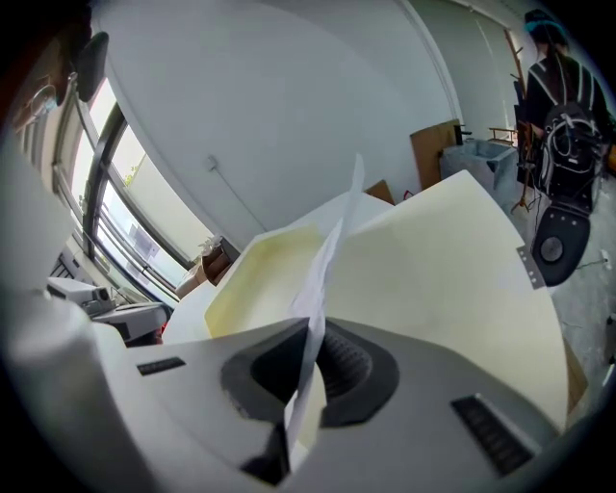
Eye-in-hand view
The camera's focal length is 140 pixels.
Estimate depth: the spot at pixel (292, 157). Report lengths in millimeters. Answer in JSON. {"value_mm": 860}
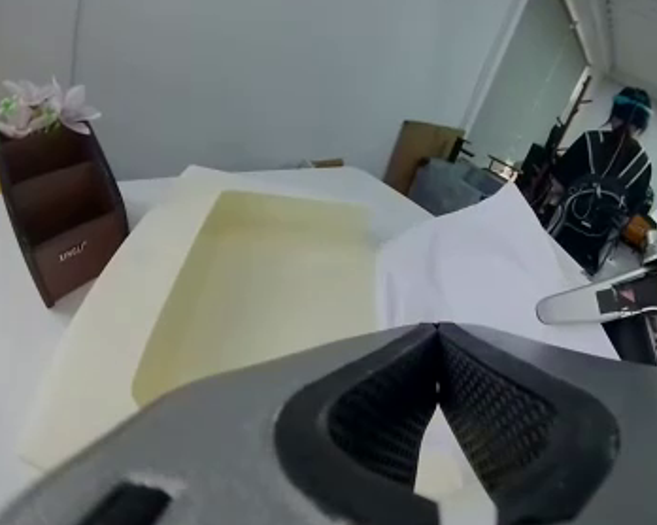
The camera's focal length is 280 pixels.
Estimate depth: the tray at (235, 272). Report lengths in millimeters. Answer in JSON. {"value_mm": 314}
